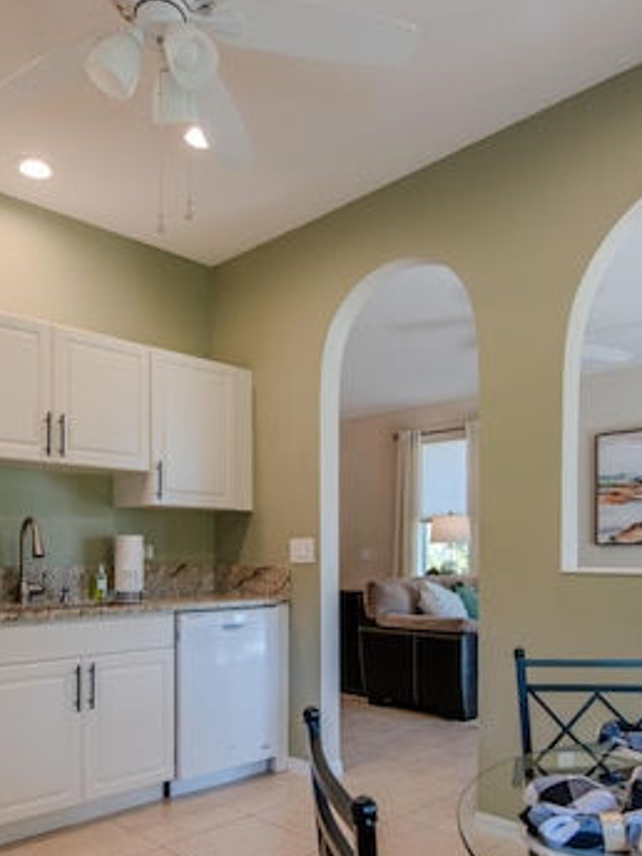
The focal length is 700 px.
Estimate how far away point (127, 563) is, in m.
3.559
